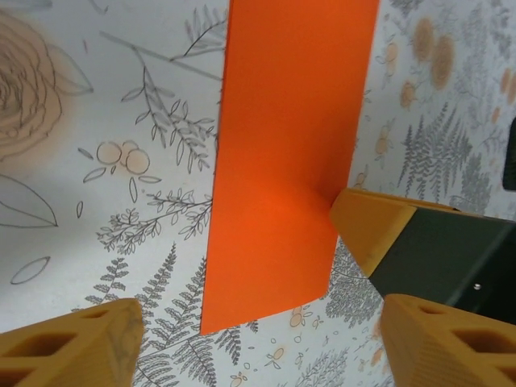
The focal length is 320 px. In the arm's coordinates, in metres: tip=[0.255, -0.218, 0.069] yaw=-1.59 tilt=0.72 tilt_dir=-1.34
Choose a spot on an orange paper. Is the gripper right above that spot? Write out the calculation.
Orange paper: at (298, 56)
Going straight down, the gripper lands at: (173, 248)
Error right in the picture: about 0.069 m
Error up in the picture: about 0.080 m
Picture right, in the arm's axes = (cos(yaw), sin(yaw)) = (cos(-1.59), sin(-1.59)) = (-0.019, -1.000)
Picture up, in the arm's axes = (-sin(yaw), cos(yaw)) = (1.000, -0.019)
Move = error right * picture right + error up * picture up = 0.069 * (-0.019, -1.000) + 0.080 * (1.000, -0.019) = (0.079, -0.071) m
Target = tip + move = (0.255, -0.218) + (0.079, -0.071) = (0.334, -0.289) m
Distance to move = sqrt(0.079^2 + (-0.071)^2) = 0.106 m
Lined up (within 0.02 m)? 0.106 >= 0.02, so no
